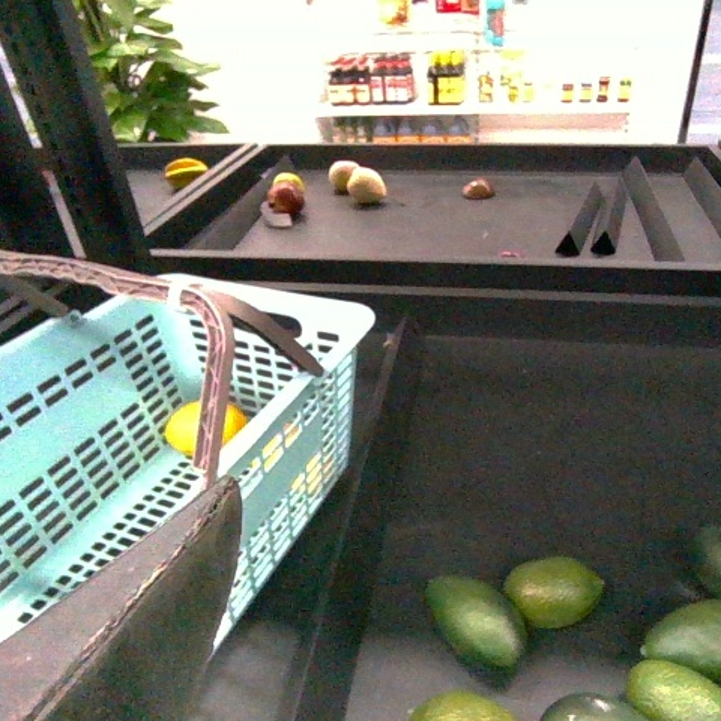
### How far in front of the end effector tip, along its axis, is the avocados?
approximately 26.8 centimeters

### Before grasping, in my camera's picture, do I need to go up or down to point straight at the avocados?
down

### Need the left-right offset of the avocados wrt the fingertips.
right 8.9 centimeters

